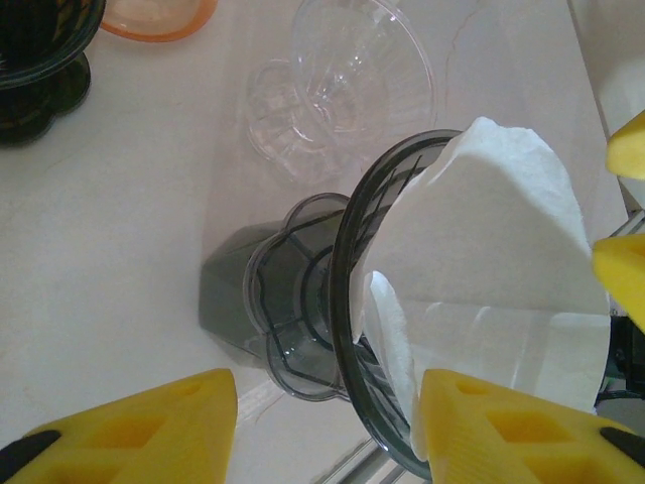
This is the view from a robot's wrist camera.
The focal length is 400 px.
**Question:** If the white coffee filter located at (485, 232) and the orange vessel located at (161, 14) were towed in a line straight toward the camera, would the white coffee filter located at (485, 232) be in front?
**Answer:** yes

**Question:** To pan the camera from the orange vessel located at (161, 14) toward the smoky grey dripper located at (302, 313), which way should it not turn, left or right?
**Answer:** left

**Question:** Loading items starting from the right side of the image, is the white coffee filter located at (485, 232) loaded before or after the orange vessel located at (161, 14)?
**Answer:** before

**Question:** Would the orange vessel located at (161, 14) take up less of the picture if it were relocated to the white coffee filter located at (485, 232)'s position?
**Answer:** no

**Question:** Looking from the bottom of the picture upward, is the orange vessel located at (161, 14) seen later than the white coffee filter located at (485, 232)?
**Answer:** yes

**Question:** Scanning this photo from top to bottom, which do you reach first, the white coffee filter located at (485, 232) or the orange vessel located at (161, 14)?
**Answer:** the orange vessel

